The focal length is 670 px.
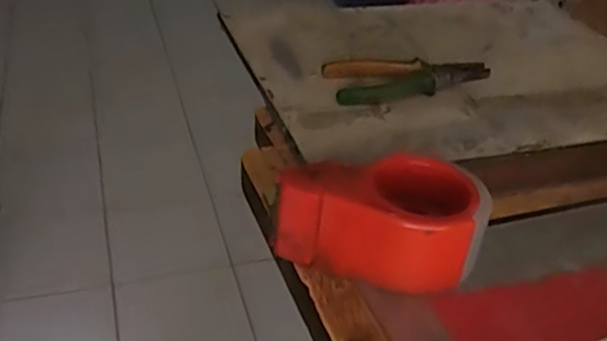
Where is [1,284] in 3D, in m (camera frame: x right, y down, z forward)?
(-0.868, 0.328, 1.951)

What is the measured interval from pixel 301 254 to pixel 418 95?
0.275 metres

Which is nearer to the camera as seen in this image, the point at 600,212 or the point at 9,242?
the point at 600,212

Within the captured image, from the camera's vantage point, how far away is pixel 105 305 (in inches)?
60.14

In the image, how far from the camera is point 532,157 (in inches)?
23.63

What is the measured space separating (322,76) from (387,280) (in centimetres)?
30.8

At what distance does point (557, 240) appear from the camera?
1.668ft

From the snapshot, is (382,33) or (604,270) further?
(382,33)

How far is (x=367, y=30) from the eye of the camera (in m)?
0.834

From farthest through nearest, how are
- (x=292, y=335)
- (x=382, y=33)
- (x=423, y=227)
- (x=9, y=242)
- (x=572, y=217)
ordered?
(x=9, y=242) > (x=292, y=335) > (x=382, y=33) > (x=572, y=217) > (x=423, y=227)

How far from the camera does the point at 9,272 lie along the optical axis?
6.416ft

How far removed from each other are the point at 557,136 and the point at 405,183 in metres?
0.253

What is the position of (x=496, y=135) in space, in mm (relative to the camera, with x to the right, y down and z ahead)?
(184, -33, 630)

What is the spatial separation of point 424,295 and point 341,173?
99 mm

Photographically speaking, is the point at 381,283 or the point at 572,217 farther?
the point at 572,217

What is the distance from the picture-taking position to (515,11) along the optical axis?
0.926 meters

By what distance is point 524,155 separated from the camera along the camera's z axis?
1.974ft

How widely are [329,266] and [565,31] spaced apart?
56.9 cm

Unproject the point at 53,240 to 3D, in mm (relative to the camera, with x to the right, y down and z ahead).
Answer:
(-731, 206, 1981)

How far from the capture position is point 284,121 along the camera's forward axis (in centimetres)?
62.8

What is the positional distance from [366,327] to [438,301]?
0.054m

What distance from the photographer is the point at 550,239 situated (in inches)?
19.97

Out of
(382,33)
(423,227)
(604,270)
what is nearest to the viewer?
(423,227)
